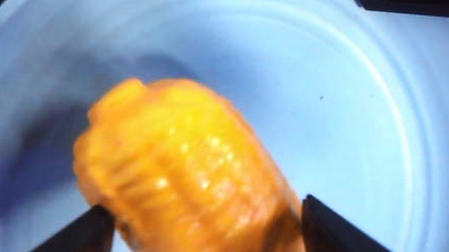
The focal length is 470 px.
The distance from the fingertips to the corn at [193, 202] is 1.3 centimeters.
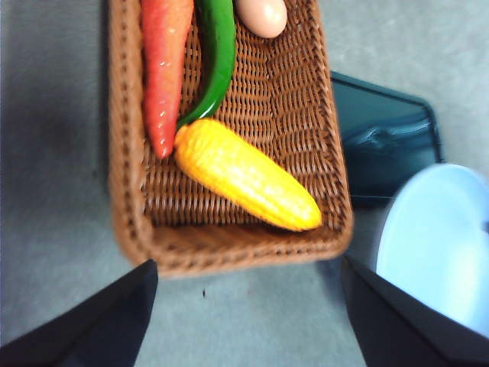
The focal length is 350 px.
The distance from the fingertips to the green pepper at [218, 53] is 22.3 centimeters.
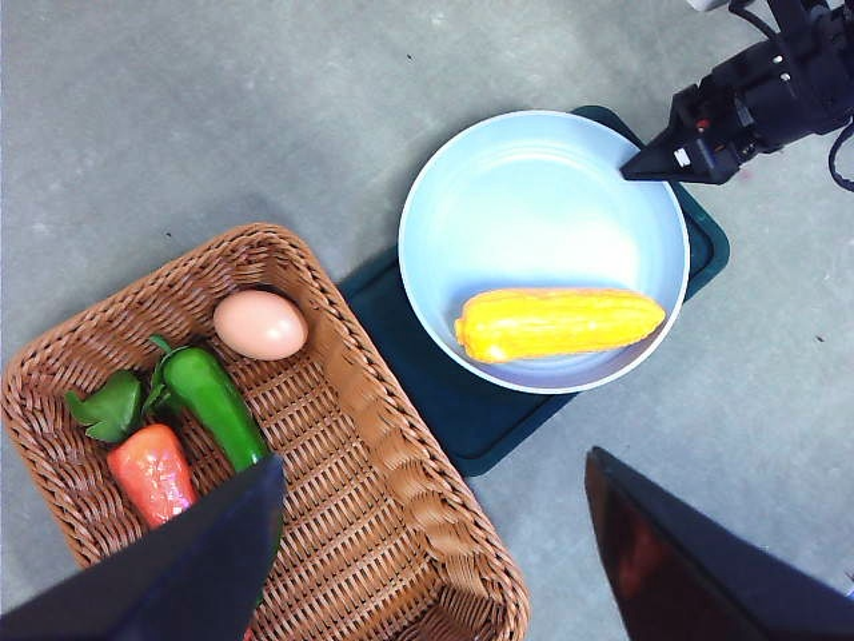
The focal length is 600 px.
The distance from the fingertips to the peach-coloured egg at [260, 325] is 28.0 centimeters.
